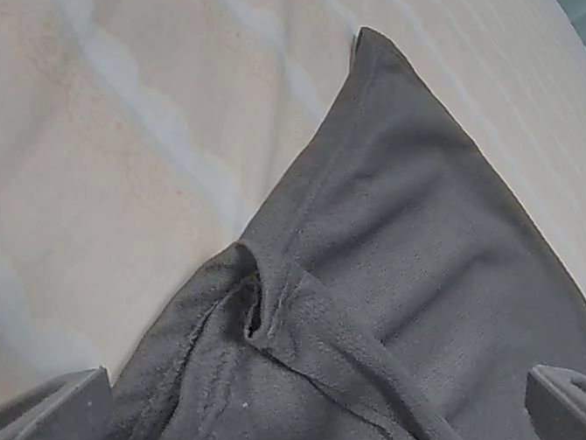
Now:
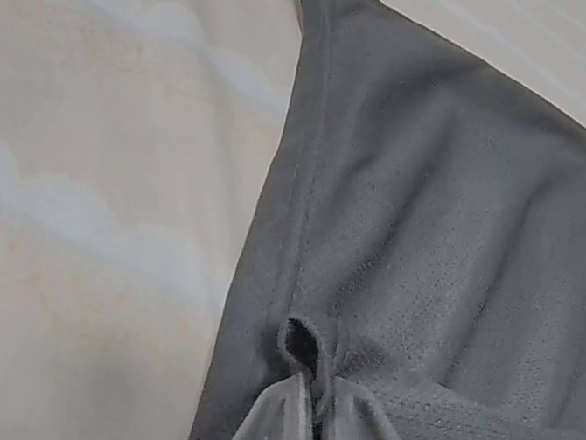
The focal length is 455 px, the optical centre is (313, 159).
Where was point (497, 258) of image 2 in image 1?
[435, 286]
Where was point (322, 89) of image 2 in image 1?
[352, 115]
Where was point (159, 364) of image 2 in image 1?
[189, 247]
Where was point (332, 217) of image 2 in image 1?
[333, 202]
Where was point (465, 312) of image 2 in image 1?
[401, 310]
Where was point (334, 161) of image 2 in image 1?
[346, 167]
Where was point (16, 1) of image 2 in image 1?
out of view
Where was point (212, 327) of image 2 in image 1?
[230, 239]
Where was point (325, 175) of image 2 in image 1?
[337, 173]
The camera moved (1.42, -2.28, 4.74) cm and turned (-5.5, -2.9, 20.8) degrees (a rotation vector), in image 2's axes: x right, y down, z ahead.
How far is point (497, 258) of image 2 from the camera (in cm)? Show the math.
Match in image 1: (435, 286)
Lens distortion: too large to triangulate
Depth ~ 16.3 cm
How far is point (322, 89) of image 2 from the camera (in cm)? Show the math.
Match in image 1: (352, 115)
Lens distortion: small
With the camera's turn undone = (352, 115) rotated by (5.5, 2.9, -20.8) degrees = (349, 56)
Parallax in y = 56 - 89 = -33 px
Pixels from centre = 56 - 159 = -103 px
Depth = (focal length * move down - pixels from centre * move ahead) / parallax = (455 * (-2.28) - (-103) * 4.74) / (-33) = (-1037.4 - (-488.22)) / (-33) = -549.18 / (-33) = 16.6 cm
